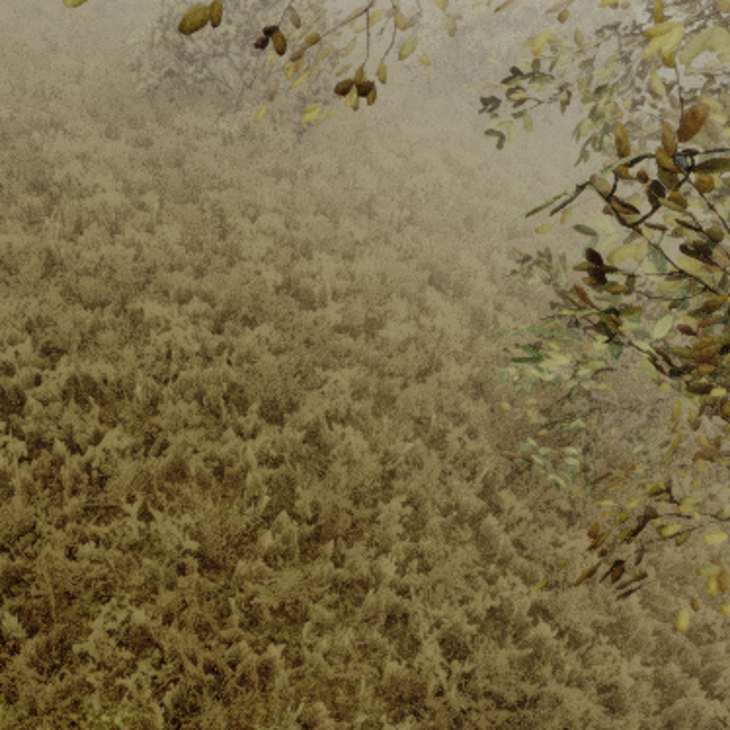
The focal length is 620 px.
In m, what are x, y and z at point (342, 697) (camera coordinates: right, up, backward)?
(-0.20, -2.70, -5.37)

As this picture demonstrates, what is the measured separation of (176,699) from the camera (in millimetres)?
5052

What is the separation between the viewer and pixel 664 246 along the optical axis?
40.5ft

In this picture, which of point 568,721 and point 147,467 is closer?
point 568,721

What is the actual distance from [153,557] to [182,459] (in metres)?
0.99

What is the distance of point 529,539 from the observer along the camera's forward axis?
6.68 m

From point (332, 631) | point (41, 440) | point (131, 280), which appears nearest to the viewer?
point (332, 631)

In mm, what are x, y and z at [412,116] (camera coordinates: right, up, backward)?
(1102, 5862, -14205)

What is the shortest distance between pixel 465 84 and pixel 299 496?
42.0 feet

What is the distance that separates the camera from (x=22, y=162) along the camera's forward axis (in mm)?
8984

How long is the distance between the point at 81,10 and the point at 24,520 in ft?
43.6

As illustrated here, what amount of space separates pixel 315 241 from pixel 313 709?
6.30 m

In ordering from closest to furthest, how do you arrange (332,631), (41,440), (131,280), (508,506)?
1. (332,631)
2. (41,440)
3. (508,506)
4. (131,280)

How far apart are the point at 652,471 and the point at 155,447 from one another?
588cm

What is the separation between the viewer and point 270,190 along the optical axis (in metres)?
10.1

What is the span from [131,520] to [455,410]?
12.8ft

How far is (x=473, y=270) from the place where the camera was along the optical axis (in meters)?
9.56

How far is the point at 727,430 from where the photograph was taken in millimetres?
2598

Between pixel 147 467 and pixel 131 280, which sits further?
pixel 131 280

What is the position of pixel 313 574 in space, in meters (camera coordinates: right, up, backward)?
(-0.48, -1.87, -5.82)

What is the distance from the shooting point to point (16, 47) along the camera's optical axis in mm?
11882

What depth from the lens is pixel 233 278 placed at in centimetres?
792

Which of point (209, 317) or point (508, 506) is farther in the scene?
point (209, 317)
